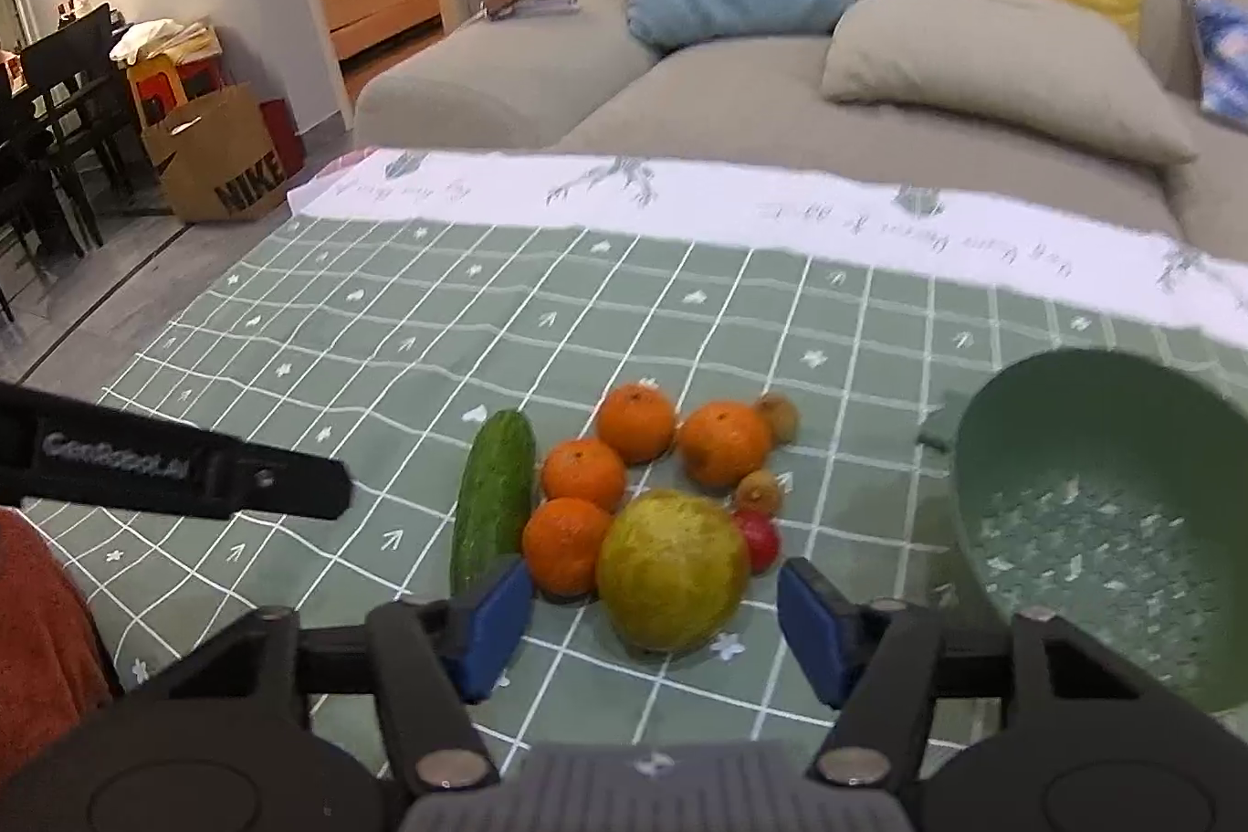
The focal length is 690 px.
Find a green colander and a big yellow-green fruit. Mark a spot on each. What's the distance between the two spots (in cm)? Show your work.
Green colander: at (1132, 515), depth ≈ 31.2 cm
Big yellow-green fruit: at (671, 570), depth ≈ 26.4 cm
Difference in the image plane ≈ 26.0 cm
Depth difference = 31.2 − 26.4 = 4.8 cm
Straight-line distance = √(difference in the image plane² + depth difference²) = √(26.0² + 4.8²) = 26.4 cm
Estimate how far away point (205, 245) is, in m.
1.65
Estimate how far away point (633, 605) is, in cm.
26.8
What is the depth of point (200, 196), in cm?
165.4
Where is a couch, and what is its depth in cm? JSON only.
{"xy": [948, 146], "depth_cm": 63.8}
